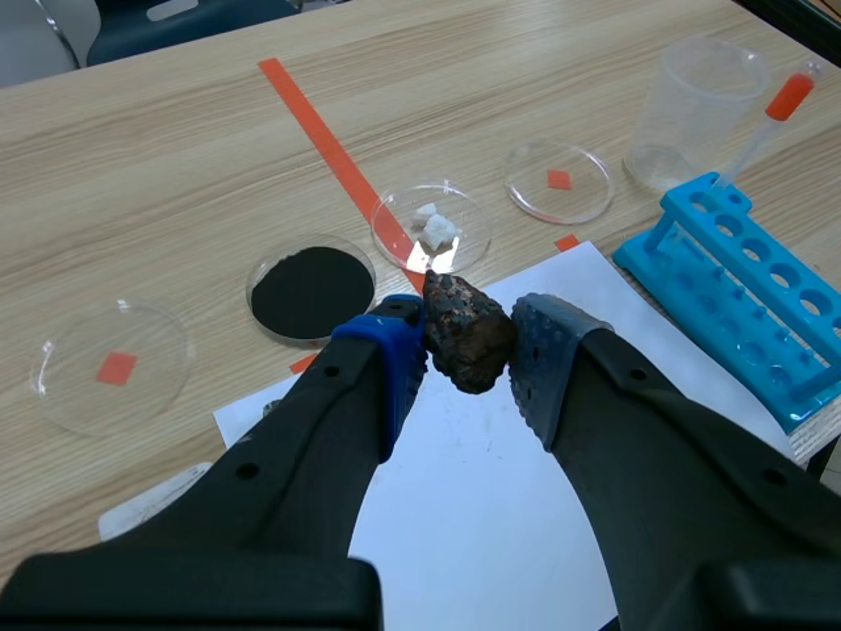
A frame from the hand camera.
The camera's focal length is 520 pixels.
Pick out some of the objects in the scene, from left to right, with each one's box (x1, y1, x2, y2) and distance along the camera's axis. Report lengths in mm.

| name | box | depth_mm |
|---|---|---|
| clear petri dish | [32, 298, 193, 436] | 320 |
| white paper sheet | [214, 243, 792, 631] | 284 |
| black powder | [251, 247, 375, 340] | 355 |
| orange tape strip | [259, 58, 423, 293] | 423 |
| clear petri dish | [371, 179, 491, 273] | 390 |
| white chunk | [411, 204, 436, 229] | 388 |
| white chunk | [419, 214, 461, 251] | 378 |
| clear petri dish | [505, 141, 614, 225] | 431 |
| orange tape strip | [547, 170, 573, 191] | 433 |
| orange tape strip | [556, 234, 580, 252] | 398 |
| blue test tube rack | [614, 174, 841, 434] | 362 |
| clear plastic cup | [624, 37, 769, 191] | 406 |
| plastic dropper | [712, 59, 823, 191] | 261 |

